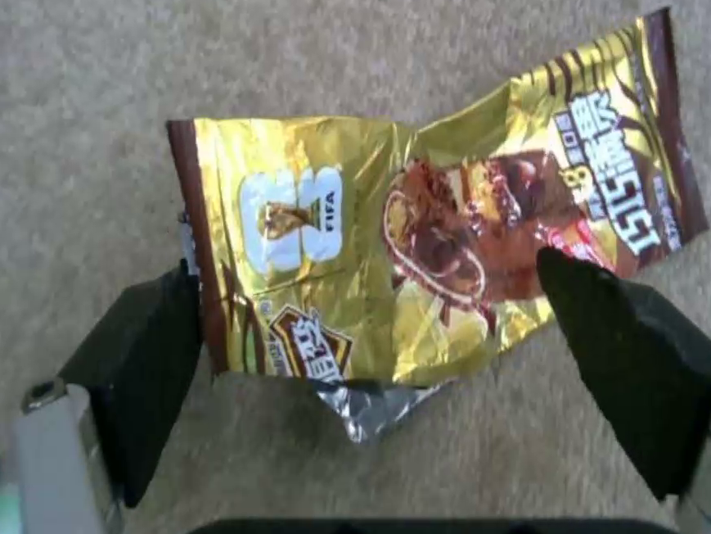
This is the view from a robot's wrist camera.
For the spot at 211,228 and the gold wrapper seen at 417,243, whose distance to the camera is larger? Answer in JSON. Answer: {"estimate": "gold wrapper seen at 417,243"}
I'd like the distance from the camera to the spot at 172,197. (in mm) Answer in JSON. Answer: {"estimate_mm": 136}
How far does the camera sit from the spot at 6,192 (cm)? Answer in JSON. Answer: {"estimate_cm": 12.7}
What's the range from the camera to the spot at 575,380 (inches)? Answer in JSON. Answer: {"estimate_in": 5.9}
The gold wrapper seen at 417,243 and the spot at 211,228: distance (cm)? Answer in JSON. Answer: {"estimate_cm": 6.1}
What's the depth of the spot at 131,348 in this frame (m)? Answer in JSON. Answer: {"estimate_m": 0.079}
